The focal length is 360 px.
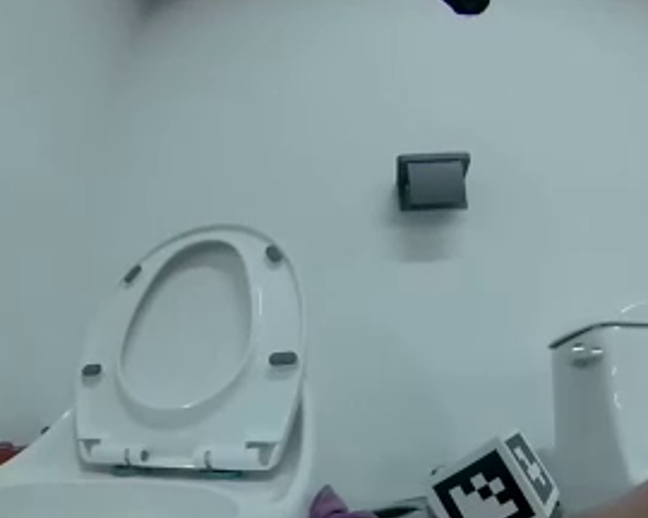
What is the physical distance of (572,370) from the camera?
1.635 ft

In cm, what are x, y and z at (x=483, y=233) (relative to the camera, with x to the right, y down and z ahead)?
(40.7, -7.7, 91.1)

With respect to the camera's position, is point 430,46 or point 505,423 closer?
point 505,423

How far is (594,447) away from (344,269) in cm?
66.5

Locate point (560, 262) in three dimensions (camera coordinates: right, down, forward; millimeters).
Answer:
(603, -18, 852)

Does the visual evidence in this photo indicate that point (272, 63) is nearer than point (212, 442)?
No

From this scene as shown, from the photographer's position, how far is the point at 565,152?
3.223 feet

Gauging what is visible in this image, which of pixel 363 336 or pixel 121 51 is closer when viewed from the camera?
pixel 363 336

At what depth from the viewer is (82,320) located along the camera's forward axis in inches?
39.68

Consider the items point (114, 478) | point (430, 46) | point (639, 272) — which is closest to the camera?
point (114, 478)

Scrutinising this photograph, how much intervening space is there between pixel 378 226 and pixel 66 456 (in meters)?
0.84

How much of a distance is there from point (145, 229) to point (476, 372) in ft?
3.38

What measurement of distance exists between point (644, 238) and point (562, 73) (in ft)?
2.08

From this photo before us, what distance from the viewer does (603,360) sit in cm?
43.6

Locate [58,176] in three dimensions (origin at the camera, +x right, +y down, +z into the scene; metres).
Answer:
(-0.840, -0.311, 1.051)

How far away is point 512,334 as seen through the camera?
2.609 feet

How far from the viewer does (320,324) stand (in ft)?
2.86

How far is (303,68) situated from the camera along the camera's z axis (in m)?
1.27

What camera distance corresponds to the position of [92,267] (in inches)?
42.30

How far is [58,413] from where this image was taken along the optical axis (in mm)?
844

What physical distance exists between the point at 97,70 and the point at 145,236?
2.620ft

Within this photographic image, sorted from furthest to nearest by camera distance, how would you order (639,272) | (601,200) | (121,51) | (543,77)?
(121,51), (543,77), (601,200), (639,272)

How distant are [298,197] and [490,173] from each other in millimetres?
532
